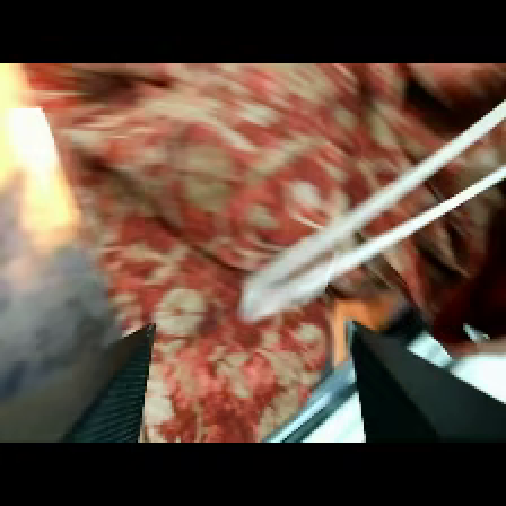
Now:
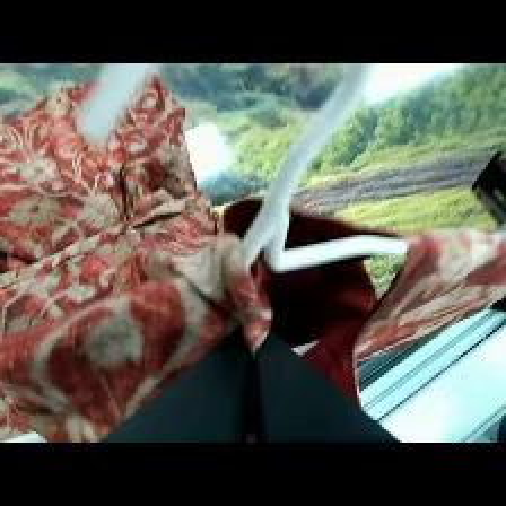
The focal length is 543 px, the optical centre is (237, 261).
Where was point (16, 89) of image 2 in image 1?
out of view
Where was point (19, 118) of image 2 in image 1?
out of view
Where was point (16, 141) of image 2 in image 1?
out of view
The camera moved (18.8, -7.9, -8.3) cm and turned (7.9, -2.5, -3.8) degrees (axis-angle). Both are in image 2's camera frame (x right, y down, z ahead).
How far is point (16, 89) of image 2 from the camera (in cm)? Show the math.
Same point in image 1: out of view, so can't triangulate
Depth ≈ 61.4 cm
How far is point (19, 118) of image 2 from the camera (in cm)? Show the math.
Same point in image 1: out of view, so can't triangulate
Depth ≈ 60.8 cm
